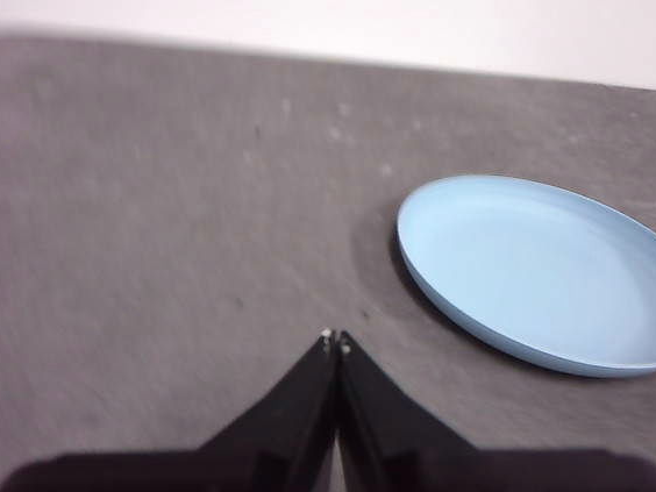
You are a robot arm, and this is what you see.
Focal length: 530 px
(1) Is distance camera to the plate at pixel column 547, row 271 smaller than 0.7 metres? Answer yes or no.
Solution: Yes.
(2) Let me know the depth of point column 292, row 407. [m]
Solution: Around 0.092 metres.
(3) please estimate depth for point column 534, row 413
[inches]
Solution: Around 10.5 inches.
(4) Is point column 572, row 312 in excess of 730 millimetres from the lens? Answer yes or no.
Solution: No.
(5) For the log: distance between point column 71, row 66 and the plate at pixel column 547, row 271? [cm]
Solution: Around 50.9 centimetres.
